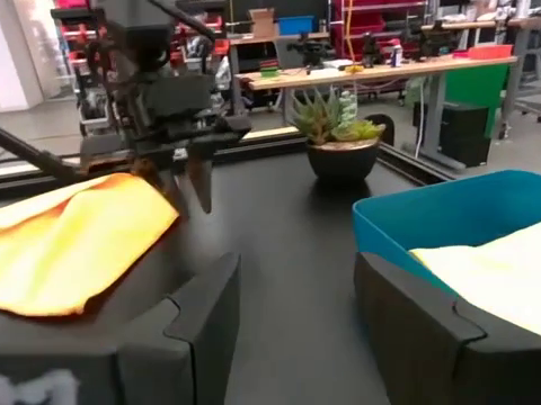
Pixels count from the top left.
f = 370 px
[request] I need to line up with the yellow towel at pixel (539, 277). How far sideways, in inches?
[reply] The lateral offset of the yellow towel at pixel (539, 277) from the gripper fingertips is 7.7 inches to the right.
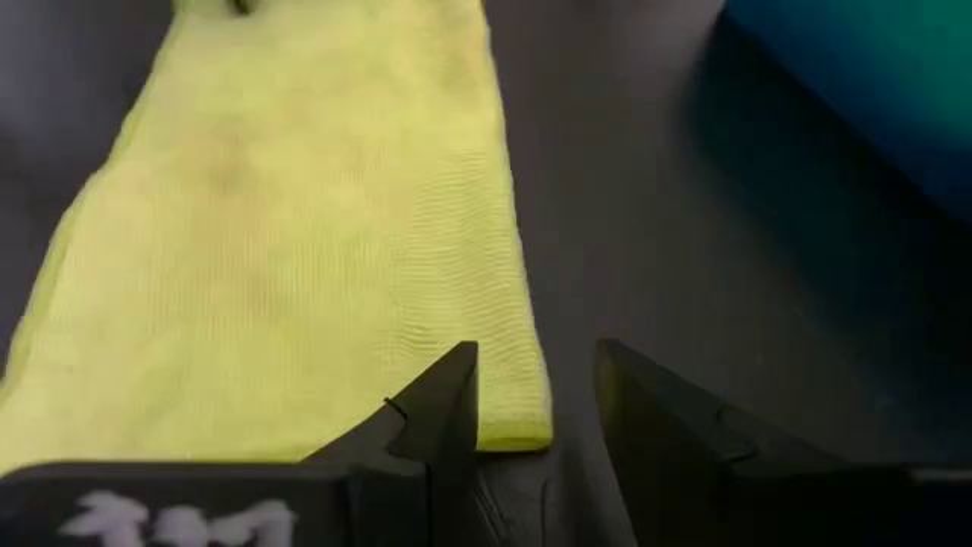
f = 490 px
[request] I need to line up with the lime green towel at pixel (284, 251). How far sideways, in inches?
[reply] The lateral offset of the lime green towel at pixel (284, 251) from the gripper fingertips is 3.0 inches to the left.
